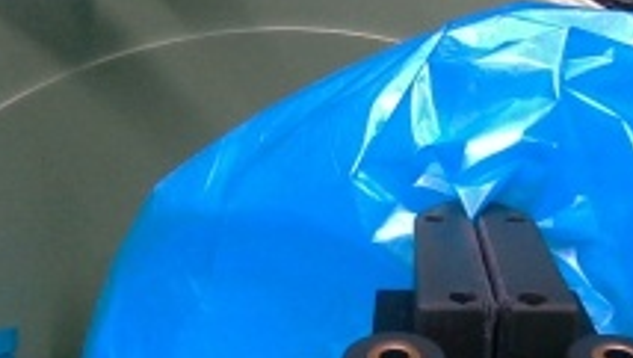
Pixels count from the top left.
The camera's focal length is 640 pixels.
Give the depth of point 442,161 relative to the camera. I need it in mm. Return JSON.

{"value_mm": 110}

How far does the camera sit from point 116,78 (mm)? Return JSON.

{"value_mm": 213}

How far away from the viewer does point 377,176 sit (mm)? Return JSON.

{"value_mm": 112}

Could you estimate how far point 400,318 is from the camera (mm)? Return JSON.

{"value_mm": 87}

